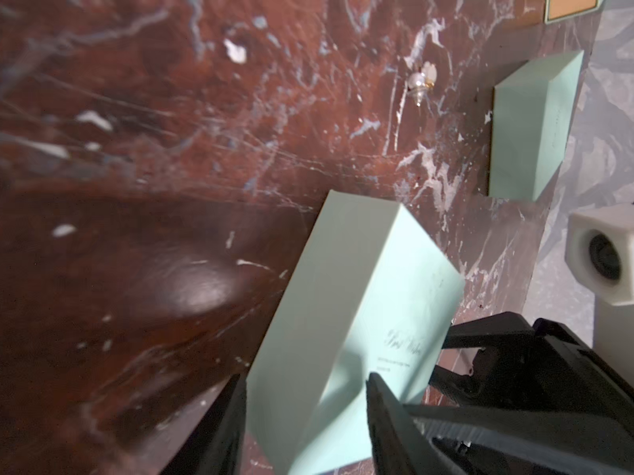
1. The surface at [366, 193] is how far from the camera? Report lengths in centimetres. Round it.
That's 14cm.
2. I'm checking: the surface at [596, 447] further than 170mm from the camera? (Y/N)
N
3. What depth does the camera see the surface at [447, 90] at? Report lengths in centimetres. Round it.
That's 17cm.
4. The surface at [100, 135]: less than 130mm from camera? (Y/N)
Y
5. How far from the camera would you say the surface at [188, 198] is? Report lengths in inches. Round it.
About 3in from the camera.
